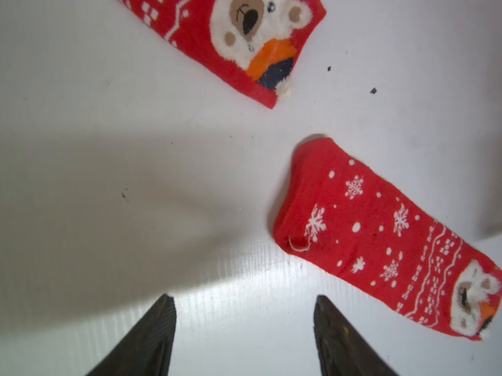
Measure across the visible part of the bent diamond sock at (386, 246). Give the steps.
Actual span: about 8.1 cm
Opposite edges: (357, 287), (417, 206)
Span in the image = sqrt((417 - 357)^2 + (287 - 206)^2) = 101 px
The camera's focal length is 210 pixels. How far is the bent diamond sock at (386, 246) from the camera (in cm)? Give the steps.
Distance = focal length * actual span / span in the image = 210 * 8.1 / 101 = 16.8 cm
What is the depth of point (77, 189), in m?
0.111
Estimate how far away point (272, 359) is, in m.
0.149
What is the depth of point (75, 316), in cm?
11.4
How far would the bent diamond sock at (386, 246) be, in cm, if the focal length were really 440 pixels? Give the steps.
Distance = focal length * actual span / span in the image = 440 * 8.1 / 101 = 35.3 cm
